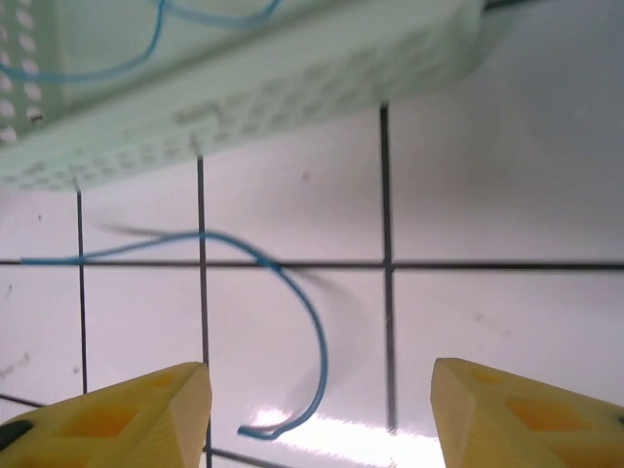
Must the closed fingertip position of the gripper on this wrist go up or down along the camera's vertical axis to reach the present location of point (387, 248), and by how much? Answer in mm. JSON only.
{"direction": "up", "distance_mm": 30}

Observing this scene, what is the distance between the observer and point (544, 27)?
139mm

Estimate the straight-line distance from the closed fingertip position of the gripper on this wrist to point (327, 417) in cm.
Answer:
9.7

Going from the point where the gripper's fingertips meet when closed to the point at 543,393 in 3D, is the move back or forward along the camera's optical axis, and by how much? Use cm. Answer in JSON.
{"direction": "back", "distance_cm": 2.3}

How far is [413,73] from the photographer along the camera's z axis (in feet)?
0.430

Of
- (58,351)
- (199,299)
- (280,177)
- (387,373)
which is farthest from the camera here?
(58,351)

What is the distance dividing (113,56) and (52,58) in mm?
45

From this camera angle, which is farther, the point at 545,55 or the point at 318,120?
the point at 318,120

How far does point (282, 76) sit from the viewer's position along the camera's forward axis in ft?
0.311

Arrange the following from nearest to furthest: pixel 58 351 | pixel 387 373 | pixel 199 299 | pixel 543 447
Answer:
pixel 543 447
pixel 387 373
pixel 199 299
pixel 58 351

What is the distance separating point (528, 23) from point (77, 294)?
28.1 cm

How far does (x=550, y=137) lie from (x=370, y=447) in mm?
145

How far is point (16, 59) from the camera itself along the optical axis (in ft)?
0.727

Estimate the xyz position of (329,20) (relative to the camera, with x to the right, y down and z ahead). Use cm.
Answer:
(0.4, -4.9, 8.7)

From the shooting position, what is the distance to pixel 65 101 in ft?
0.793

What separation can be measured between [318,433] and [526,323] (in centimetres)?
10.4

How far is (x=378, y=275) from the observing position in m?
0.166

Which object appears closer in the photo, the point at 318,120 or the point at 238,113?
the point at 238,113

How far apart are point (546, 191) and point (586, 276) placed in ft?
0.108

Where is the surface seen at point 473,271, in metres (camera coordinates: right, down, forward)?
(0.063, 0.013, 0.150)

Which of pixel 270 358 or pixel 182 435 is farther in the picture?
pixel 270 358

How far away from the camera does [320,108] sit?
0.501ft

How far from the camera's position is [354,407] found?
0.171 meters

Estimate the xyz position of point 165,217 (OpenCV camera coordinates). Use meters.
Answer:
(-0.082, -0.011, 0.216)

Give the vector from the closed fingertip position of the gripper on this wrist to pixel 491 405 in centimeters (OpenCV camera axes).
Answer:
(3.0, -0.5, -2.6)

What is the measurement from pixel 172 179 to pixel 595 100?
0.195 metres

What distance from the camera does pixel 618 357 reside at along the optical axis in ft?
0.432
